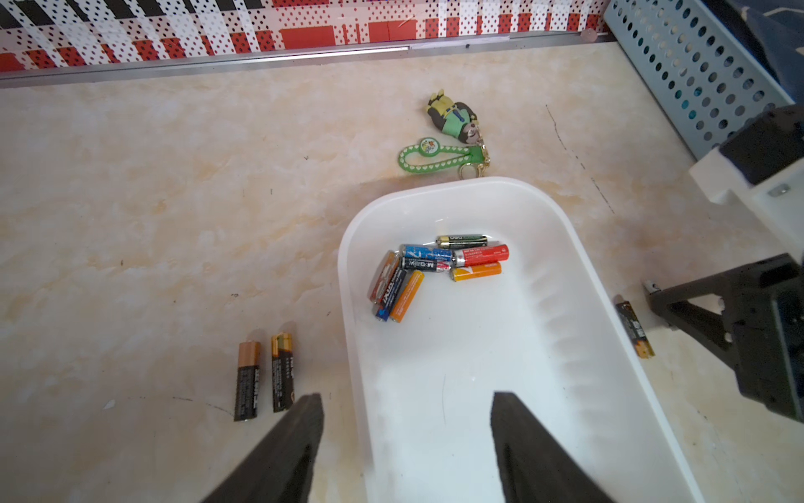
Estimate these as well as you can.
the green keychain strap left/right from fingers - 2.5 cm to the right
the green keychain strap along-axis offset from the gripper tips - 24.6 cm
